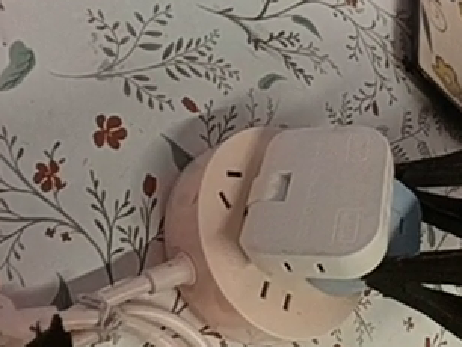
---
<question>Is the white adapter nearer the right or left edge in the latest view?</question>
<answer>right</answer>
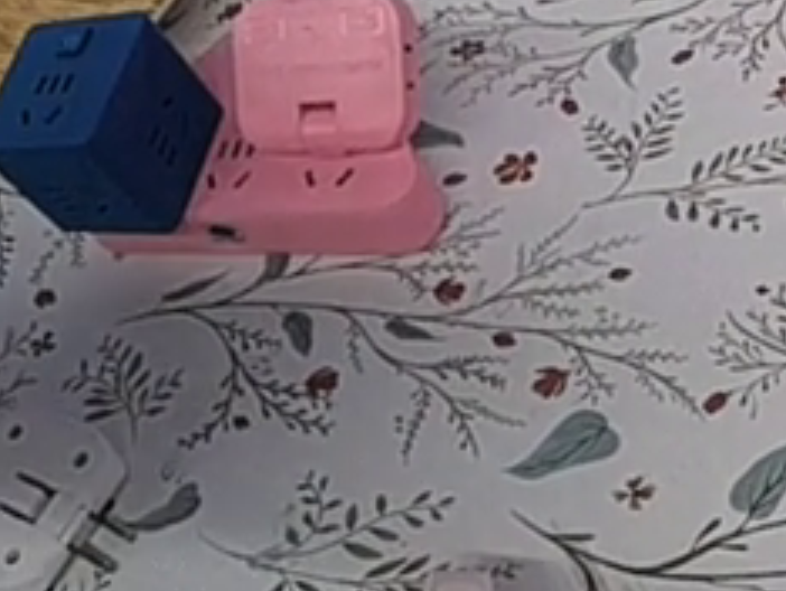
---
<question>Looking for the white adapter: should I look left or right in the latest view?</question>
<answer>left</answer>
